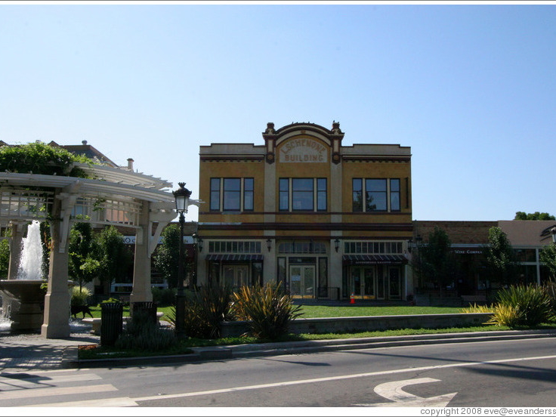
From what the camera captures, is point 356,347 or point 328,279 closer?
point 356,347

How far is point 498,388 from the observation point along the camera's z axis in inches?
341

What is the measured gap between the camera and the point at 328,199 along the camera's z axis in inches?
1461

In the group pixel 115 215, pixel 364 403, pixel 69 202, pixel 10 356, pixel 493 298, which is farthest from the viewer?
pixel 115 215

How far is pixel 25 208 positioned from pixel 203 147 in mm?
16779

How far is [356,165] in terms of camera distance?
37371 mm

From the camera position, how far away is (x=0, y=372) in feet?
34.6

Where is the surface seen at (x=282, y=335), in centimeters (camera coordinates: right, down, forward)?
(14, 355, 1513)

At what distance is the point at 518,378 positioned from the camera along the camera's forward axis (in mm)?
9540

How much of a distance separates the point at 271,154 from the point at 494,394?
30.2 metres

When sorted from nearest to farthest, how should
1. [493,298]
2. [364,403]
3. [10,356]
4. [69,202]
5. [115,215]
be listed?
[364,403]
[10,356]
[69,202]
[493,298]
[115,215]

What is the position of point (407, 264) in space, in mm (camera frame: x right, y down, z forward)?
(8630, 3747, 35768)

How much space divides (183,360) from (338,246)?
967 inches

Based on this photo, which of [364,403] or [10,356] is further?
[10,356]

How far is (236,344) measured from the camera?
1410 centimetres

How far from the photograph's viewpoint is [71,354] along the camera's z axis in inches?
481

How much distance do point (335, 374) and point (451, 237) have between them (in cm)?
3094

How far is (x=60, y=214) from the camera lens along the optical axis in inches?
622

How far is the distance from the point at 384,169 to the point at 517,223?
1364 cm

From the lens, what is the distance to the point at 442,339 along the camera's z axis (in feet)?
52.0

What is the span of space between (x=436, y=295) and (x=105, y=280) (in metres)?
22.1

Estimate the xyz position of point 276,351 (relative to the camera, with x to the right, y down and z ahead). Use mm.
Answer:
(-46, 3577, 13463)

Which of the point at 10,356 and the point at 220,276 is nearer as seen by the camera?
the point at 10,356
